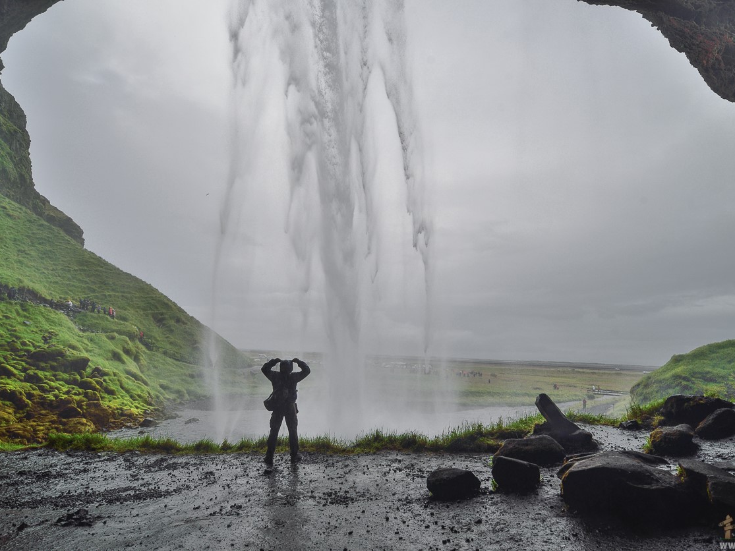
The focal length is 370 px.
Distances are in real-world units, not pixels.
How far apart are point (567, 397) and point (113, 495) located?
58.0 m

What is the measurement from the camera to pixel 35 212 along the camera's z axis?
2307 inches

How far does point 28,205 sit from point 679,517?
77.1m

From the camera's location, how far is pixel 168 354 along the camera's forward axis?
45.6 meters

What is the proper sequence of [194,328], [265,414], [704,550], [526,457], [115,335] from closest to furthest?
[704,550] → [526,457] → [265,414] → [115,335] → [194,328]

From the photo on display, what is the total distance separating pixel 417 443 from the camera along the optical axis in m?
13.1

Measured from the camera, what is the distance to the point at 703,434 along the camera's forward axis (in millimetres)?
11351

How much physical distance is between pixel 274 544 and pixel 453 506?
12.3 feet

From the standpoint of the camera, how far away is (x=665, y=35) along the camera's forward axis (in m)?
12.8

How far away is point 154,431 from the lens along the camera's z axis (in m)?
24.0

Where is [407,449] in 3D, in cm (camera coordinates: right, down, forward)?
(146, 612, 1309)

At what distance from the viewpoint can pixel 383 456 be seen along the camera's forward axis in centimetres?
1228

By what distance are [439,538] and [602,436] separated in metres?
9.87

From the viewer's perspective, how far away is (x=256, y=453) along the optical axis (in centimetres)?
1304

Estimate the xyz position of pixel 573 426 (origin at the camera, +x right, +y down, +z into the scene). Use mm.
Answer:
(7074, 5161, 12382)

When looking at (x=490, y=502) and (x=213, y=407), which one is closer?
(x=490, y=502)

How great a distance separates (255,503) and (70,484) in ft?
18.9

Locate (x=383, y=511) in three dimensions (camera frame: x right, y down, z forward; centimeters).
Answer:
(37, 496, 782)

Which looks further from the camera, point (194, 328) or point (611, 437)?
point (194, 328)

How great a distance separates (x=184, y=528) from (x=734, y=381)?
37506 mm

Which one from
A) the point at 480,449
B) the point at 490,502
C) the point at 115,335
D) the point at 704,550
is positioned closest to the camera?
the point at 704,550

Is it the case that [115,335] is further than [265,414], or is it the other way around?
[115,335]

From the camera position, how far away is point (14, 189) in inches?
2189
